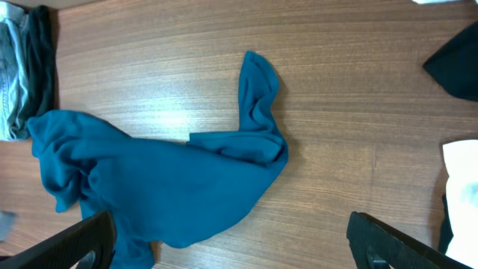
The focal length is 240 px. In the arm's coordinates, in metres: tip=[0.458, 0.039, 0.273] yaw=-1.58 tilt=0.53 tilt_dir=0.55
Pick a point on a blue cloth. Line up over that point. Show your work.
Blue cloth: at (178, 190)
Spot straight below the gripper: (292, 160)
Gap right in the picture: about -0.189 m
Gap up in the picture: about -0.057 m
Picture right, in the arm's axes = (cos(yaw), sin(yaw)) = (cos(-1.58), sin(-1.58)) = (-0.009, -1.000)
Picture up, in the arm's axes = (-sin(yaw), cos(yaw)) = (1.000, -0.009)
Move = gap right * picture right + gap up * picture up = -0.189 * (-0.009, -1.000) + (-0.057) * (1.000, -0.009) = (-0.055, 0.190) m
Target = tip + move = (0.458, 0.039) + (-0.055, 0.190) = (0.403, 0.229) m
Length of the move = sqrt((-0.055)^2 + 0.190^2) = 0.198 m
Lined up before moving (within 0.02 m)? 0.198 >= 0.02, so no
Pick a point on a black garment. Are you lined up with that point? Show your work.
Black garment: at (452, 66)
Spot straight below the gripper: (292, 160)
Gap right in the picture: about 0.191 m
Gap up in the picture: about 0.124 m
Picture right, in the arm's axes = (cos(yaw), sin(yaw)) = (cos(-1.58), sin(-1.58)) = (-0.009, -1.000)
Picture up, in the arm's axes = (-sin(yaw), cos(yaw)) = (1.000, -0.009)
Move = gap right * picture right + gap up * picture up = 0.191 * (-0.009, -1.000) + 0.124 * (1.000, -0.009) = (0.122, -0.192) m
Target = tip + move = (0.458, 0.039) + (0.122, -0.192) = (0.580, -0.153) m
Length of the move = sqrt(0.122^2 + (-0.192)^2) = 0.227 m
Lined up (within 0.02 m)? 0.227 >= 0.02, so no
